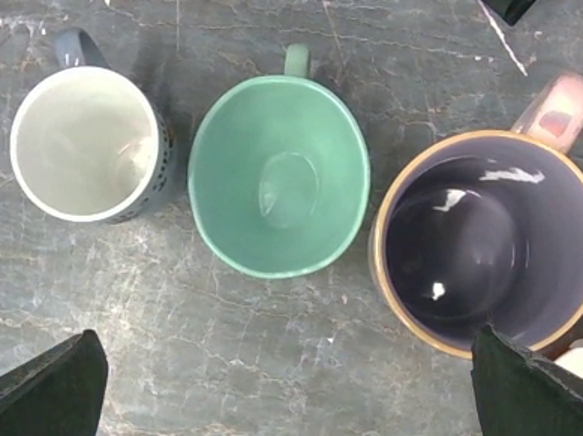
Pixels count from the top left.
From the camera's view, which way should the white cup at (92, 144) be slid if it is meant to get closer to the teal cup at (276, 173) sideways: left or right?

Right.

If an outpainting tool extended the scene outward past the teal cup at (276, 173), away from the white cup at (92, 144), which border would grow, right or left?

Right.

